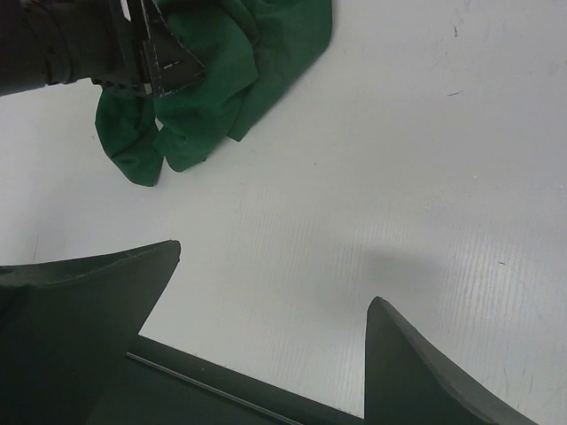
Depth of the spot at (484, 204) from the viewer, in mm? No need to be exact. Format: JSON
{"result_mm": 320}
What's the depth of the spot at (340, 177) in this frame, in mm? No need to be exact. Format: JSON
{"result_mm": 371}
Give the depth of the spot at (139, 347) relative to the camera. Report lengths in mm. No need to be exact. Format: JSON
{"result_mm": 491}
How far from the camera would you say the spot at (440, 258) is, in mm? No need to be exact. Format: JSON
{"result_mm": 336}
nearer the camera? the spot at (460, 283) or the spot at (203, 359)
Format: JSON
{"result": "spot at (460, 283)"}
Tell me the distance from the viewpoint to the spot at (135, 242). Report lengths in mm. No need to be exact. Format: JSON
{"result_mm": 488}
